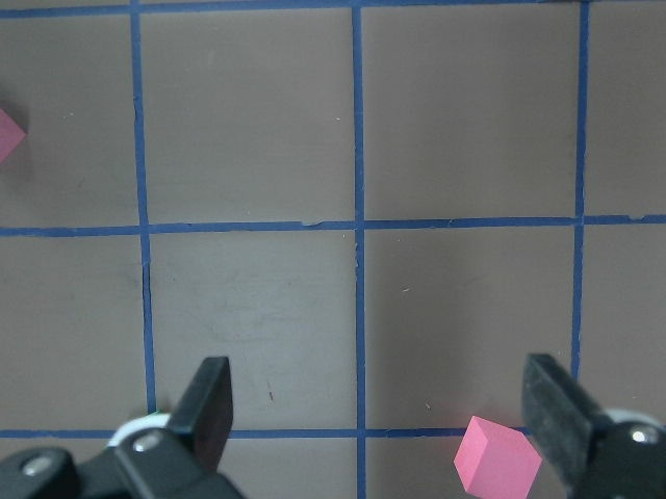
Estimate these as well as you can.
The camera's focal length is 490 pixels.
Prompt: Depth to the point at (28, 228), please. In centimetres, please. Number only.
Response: 53.8

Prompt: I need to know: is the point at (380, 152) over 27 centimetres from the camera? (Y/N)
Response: Y.

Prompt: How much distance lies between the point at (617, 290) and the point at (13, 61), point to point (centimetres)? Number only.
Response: 70.4

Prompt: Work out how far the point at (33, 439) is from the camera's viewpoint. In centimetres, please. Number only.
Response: 55.6

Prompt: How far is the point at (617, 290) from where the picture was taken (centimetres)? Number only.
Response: 53.3

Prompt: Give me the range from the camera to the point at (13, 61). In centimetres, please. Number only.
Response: 52.4

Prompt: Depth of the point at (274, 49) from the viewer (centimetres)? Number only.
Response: 51.9

